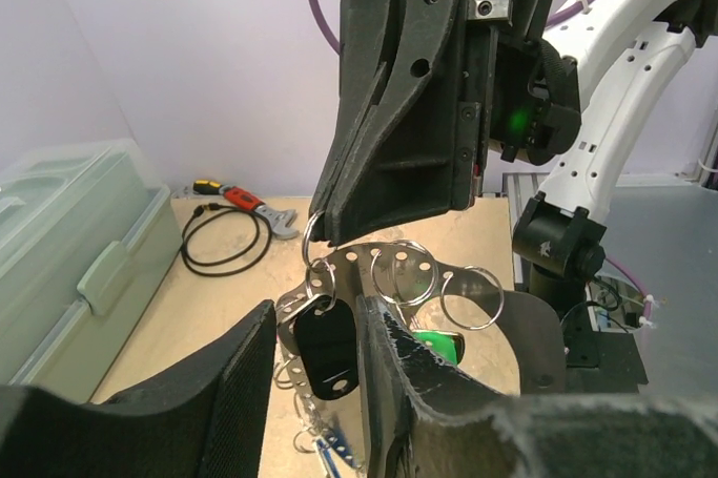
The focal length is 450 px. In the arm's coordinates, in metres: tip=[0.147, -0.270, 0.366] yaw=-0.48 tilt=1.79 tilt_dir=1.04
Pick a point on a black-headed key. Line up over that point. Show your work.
Black-headed key: at (325, 346)
Spot straight below the gripper: (322, 303)
Gap right in the picture ≈ -0.002 m
Gap up in the picture ≈ -0.007 m
Picture right, in the arm's axes = (cos(yaw), sin(yaw)) = (cos(-0.48), sin(-0.48)) = (0.887, -0.462)
Picture up, in the arm's axes = (-sin(yaw), cos(yaw)) = (0.462, 0.887)
Move = gap right × picture right + gap up × picture up = -0.002 × (0.887, -0.462) + (-0.007) × (0.462, 0.887) = (-0.005, -0.005) m
Goal = tip + move = (0.147, -0.270) + (-0.005, -0.005) = (0.142, -0.275) m
Length of the move = √((-0.005)² + (-0.005)²) = 0.007 m
Lined up already (within 0.02 m)? 0.007 < 0.02, so yes
